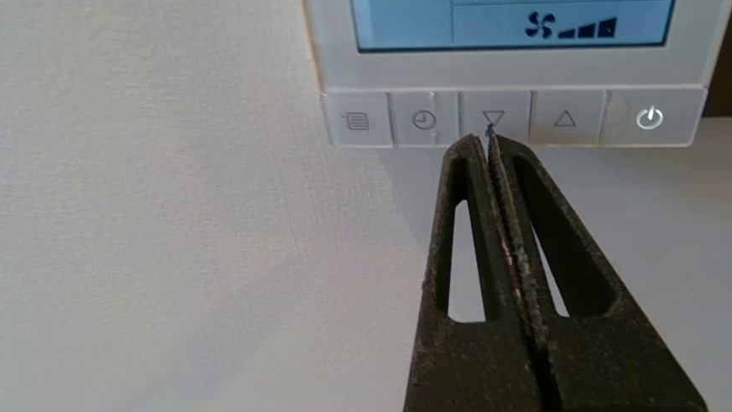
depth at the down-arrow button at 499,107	0.121 metres.
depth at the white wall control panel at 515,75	0.115 metres.
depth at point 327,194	0.168 metres.
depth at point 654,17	0.102 metres.
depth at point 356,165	0.160 metres.
